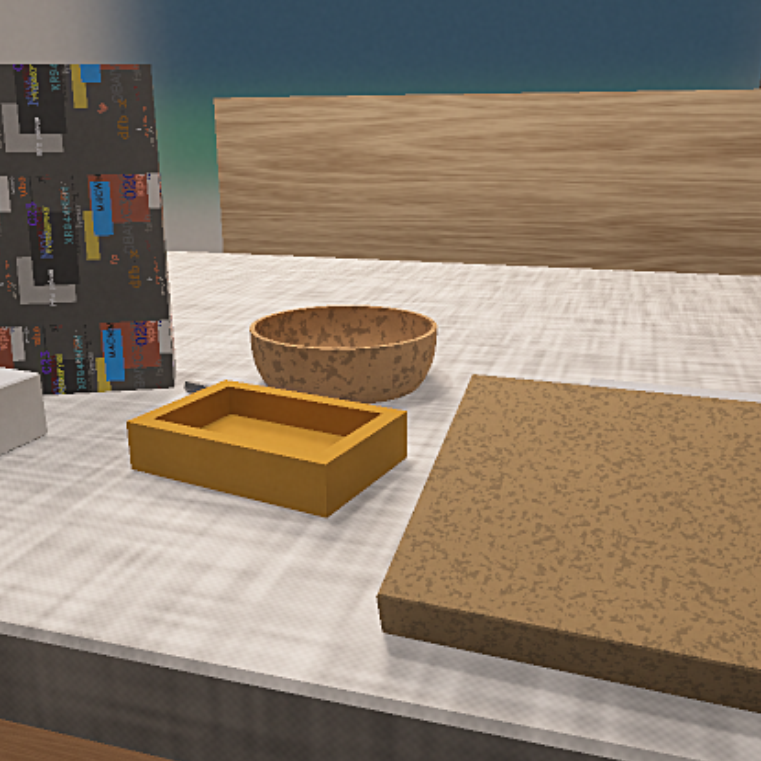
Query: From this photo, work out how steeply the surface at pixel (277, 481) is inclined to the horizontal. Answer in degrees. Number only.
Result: 90
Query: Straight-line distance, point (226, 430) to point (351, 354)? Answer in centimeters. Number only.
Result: 6.2
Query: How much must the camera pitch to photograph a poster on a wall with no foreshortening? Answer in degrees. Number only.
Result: 17
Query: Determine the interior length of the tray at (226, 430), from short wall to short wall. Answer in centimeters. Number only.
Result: 6.7
